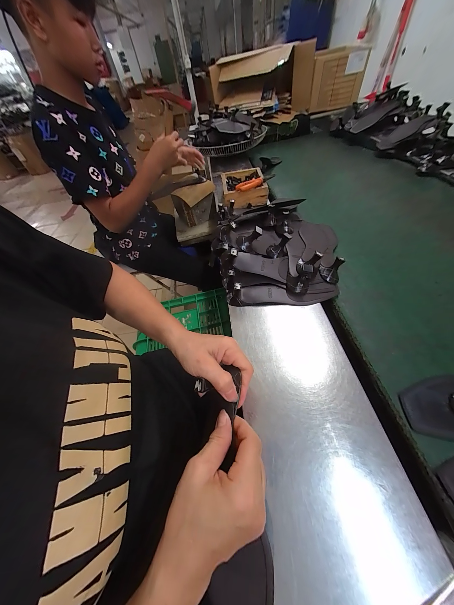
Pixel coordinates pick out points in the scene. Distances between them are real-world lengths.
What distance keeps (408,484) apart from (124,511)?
13.06 inches

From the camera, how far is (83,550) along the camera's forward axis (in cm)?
13.5

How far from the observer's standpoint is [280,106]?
1380mm

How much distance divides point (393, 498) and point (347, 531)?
0.230ft

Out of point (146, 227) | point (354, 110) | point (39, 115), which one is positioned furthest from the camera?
point (354, 110)

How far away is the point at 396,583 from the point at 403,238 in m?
0.662

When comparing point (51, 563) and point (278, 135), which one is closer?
point (51, 563)

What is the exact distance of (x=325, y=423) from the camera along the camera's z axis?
0.290 meters

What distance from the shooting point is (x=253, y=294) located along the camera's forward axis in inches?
17.45

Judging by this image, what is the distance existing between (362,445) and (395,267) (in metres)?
0.432

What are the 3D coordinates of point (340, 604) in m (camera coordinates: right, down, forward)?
(0.116, 0.309, 0.198)

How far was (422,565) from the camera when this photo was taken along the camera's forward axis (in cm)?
20.6

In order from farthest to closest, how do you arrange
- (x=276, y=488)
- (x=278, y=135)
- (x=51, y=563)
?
(x=278, y=135) > (x=276, y=488) > (x=51, y=563)

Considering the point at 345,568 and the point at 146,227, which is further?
the point at 146,227

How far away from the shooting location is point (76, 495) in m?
0.145

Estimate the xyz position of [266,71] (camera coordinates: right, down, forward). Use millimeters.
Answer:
(263, -1529, 1286)

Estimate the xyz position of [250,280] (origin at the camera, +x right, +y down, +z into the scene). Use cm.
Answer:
(5.5, -5.1, 44.9)

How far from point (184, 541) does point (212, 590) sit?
0.129 metres

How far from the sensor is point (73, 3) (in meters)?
0.483

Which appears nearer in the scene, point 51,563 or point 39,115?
point 51,563

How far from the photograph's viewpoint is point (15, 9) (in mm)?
472

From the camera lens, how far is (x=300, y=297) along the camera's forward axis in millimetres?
425

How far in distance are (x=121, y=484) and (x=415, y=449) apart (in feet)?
1.235
